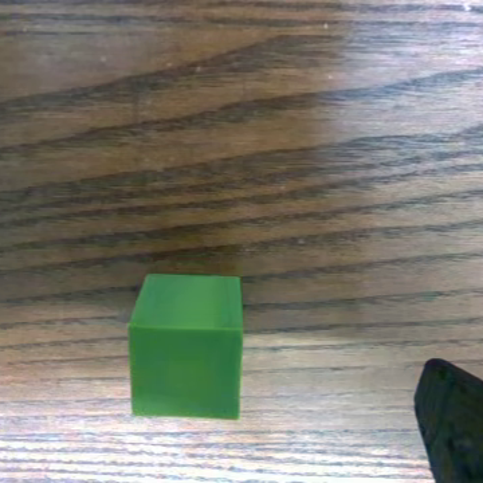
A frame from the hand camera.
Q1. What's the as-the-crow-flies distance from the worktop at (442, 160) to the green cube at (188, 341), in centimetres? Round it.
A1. About 7 cm.

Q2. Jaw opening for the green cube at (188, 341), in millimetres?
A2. About 25 mm.

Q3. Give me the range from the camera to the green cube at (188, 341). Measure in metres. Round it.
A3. About 0.10 m.

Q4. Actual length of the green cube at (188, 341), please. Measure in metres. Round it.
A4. About 0.04 m.

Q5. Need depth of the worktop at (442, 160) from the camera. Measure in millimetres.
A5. About 106 mm.

